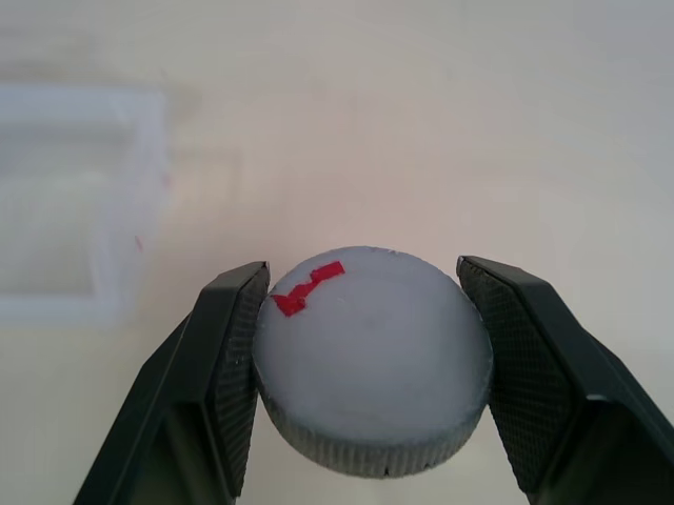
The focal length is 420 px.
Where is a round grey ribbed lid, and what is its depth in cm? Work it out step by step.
Pixel: (373, 358)
Edges: (255, 342), (489, 383)
Span in pixels = sqrt((489 - 255)**2 + (383 - 342)**2) = 238 px
Actual span ~ 4.4 cm
Distance from the camera = focal length * actual span / span in pixels = 420 * 4.4 / 238 = 7.8 cm
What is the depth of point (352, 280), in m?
0.088
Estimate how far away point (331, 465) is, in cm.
6.9
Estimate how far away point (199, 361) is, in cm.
6.2
